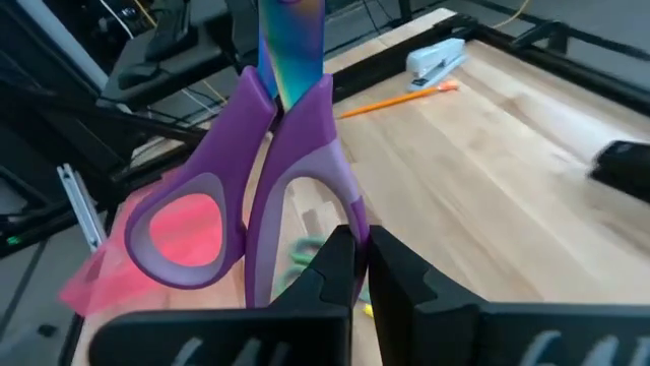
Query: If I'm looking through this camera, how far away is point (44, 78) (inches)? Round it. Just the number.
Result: 96
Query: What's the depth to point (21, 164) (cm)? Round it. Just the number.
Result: 226
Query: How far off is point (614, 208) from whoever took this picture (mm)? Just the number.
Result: 311
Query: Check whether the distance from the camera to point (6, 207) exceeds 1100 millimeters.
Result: Yes.
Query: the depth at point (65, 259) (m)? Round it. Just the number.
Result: 0.57
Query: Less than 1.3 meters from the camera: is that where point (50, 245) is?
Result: Yes.
